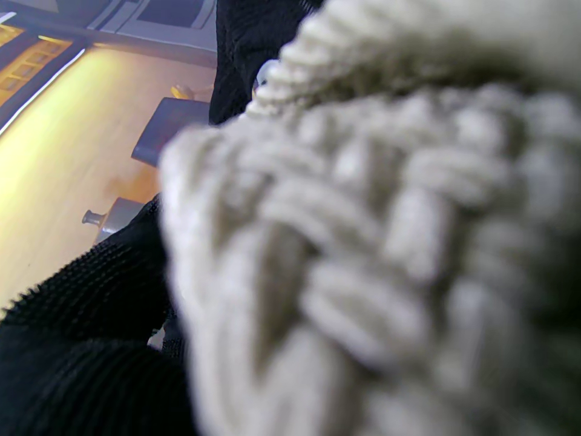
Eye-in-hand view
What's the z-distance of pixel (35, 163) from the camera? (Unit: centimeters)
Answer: 47.8
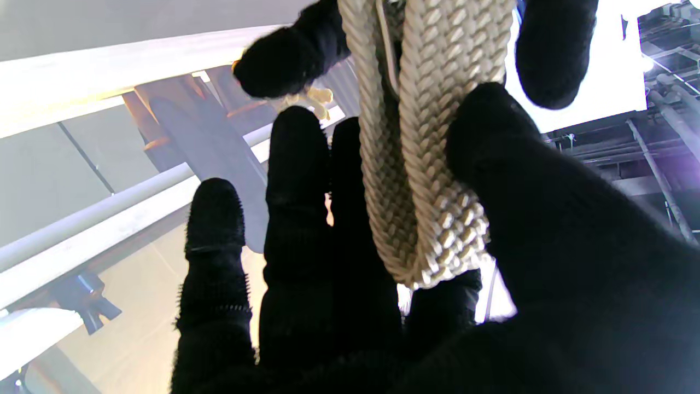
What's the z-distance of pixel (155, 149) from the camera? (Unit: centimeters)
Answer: 34.6
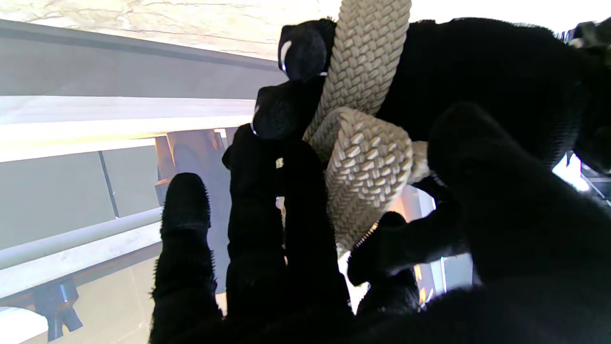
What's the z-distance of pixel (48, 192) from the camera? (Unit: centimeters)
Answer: 28.1
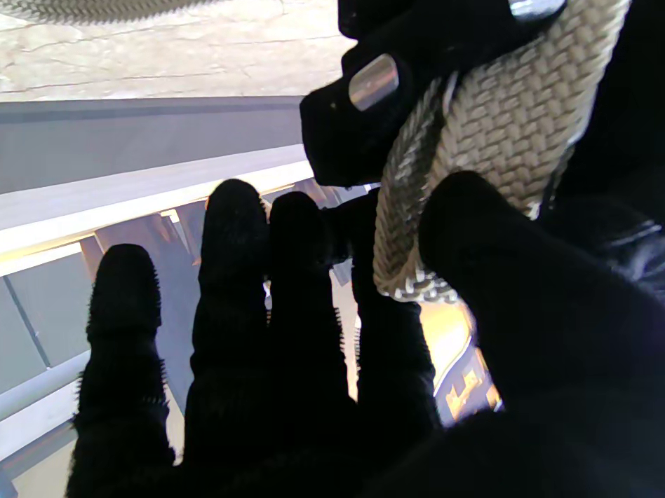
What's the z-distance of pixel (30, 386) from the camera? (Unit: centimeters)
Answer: 28.3
